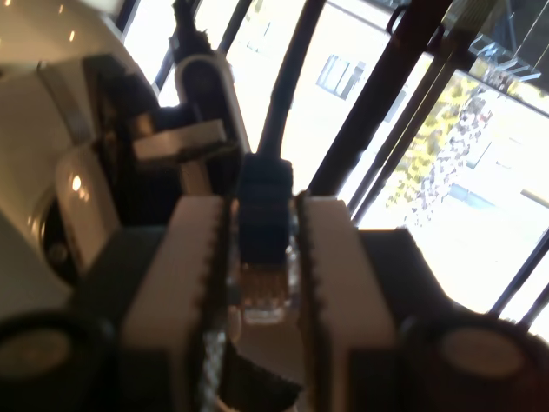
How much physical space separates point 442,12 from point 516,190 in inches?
40.54

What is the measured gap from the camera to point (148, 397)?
0.211 ft

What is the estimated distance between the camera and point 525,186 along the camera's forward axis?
2901mm

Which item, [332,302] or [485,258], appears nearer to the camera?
[332,302]

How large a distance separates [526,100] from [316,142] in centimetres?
116.6

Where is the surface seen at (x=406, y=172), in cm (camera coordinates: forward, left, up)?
(302.0, -75.3, 19.0)

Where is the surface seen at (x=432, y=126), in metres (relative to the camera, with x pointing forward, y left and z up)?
(2.962, -0.876, 0.441)

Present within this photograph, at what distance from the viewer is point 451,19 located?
2.834 metres

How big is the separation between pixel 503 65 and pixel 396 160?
75.3cm

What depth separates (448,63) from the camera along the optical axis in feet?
9.453

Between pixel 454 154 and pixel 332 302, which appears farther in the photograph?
pixel 454 154

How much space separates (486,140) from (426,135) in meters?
0.318

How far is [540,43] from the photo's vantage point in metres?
2.872

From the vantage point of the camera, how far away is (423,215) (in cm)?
303.8

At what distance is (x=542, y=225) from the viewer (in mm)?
2889

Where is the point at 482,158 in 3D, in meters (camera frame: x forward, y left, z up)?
(2.942, -1.144, 0.260)

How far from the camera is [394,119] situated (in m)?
2.934

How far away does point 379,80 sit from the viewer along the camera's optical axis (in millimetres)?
2914

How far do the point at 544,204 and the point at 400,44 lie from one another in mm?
1155

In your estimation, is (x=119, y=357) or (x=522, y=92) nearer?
(x=119, y=357)
